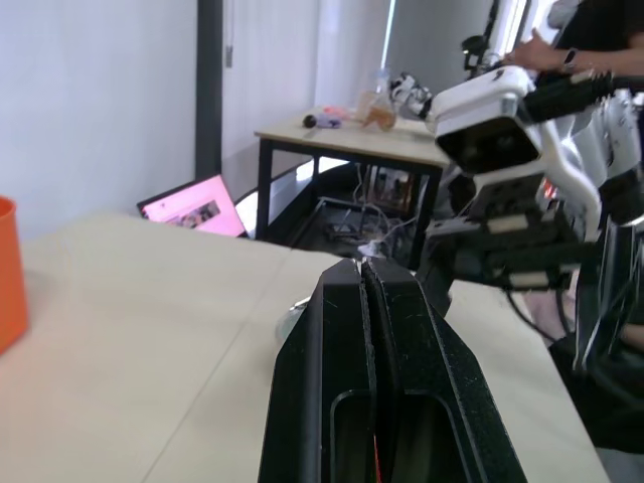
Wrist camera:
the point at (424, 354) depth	2.5 inches
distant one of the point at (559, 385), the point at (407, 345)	The point at (559, 385)
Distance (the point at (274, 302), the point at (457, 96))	15.8 inches
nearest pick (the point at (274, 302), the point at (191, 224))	The point at (274, 302)
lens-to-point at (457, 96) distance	7.6 inches
